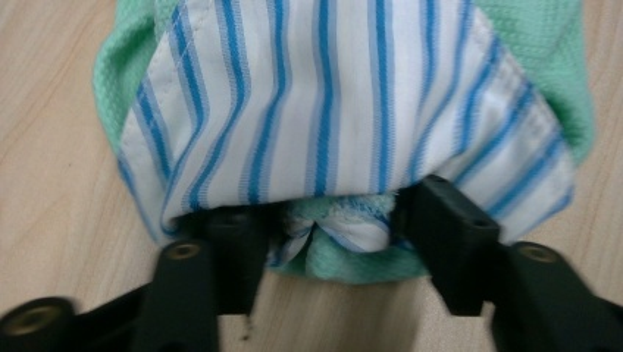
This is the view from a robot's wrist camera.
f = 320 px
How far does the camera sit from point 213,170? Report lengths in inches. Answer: Roughly 3.2 in.
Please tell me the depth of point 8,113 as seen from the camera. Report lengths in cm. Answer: I'd estimate 12.1 cm.
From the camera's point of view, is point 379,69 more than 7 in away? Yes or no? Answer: no
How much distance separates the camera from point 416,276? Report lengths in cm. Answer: Depth: 10.3 cm.
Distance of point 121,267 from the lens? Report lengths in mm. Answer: It's about 111 mm away.
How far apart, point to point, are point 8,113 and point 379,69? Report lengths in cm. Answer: The distance is about 13.9 cm.
